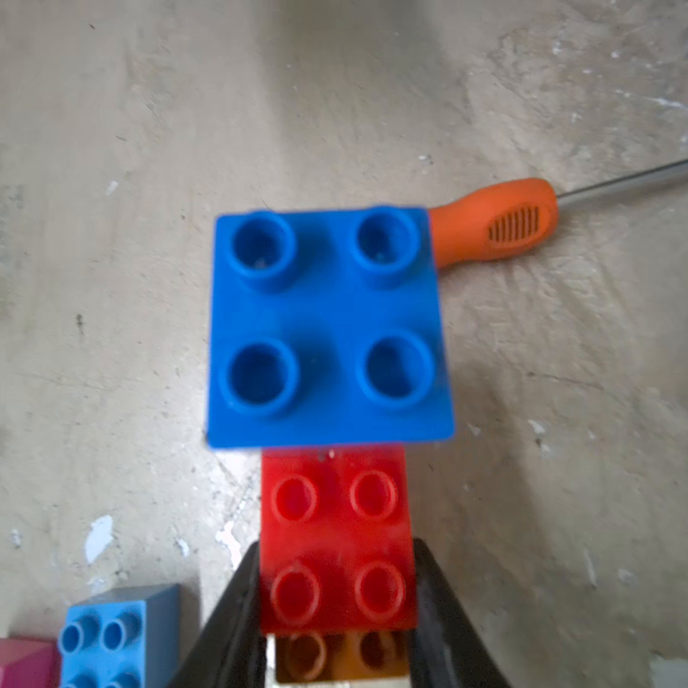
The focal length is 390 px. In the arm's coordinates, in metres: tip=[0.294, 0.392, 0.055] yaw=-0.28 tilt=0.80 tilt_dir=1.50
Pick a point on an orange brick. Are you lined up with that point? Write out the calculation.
Orange brick: pixel (339, 657)
Where the gripper would land, going straight down: (335, 562)
Gap right in the image ~ 0.005 m
Gap up in the image ~ -0.013 m
Image right, in the arm's axes = (cos(yaw), sin(yaw)) = (cos(-0.28), sin(-0.28)) = (0.961, -0.276)
Image up, in the arm's axes = (-sin(yaw), cos(yaw)) = (0.276, 0.961)
Move = gap right * image right + gap up * image up = 0.005 * (0.961, -0.276) + (-0.013) * (0.276, 0.961) = (0.001, -0.014) m
Goal = tip + move = (0.294, 0.392) + (0.001, -0.014) = (0.295, 0.378) m
Distance to move = sqrt(0.001**2 + (-0.014)**2) = 0.014 m
Lined up (within 0.02 m)? 0.014 < 0.02, so yes
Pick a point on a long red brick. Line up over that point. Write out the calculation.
Long red brick: pixel (336, 536)
Where the gripper would land, going straight down: (335, 562)
Gap right in the image ~ 0.005 m
Gap up in the image ~ 0.009 m
Image right, in the arm's axes = (cos(yaw), sin(yaw)) = (cos(-0.28), sin(-0.28)) = (0.961, -0.276)
Image up, in the arm's axes = (-sin(yaw), cos(yaw)) = (0.276, 0.961)
Move = gap right * image right + gap up * image up = 0.005 * (0.961, -0.276) + 0.009 * (0.276, 0.961) = (0.007, 0.007) m
Goal = tip + move = (0.294, 0.392) + (0.007, 0.007) = (0.301, 0.399) m
Distance to move = sqrt(0.007**2 + 0.007**2) = 0.010 m
Lined up before moving (within 0.02 m)? 0.010 < 0.02, so yes
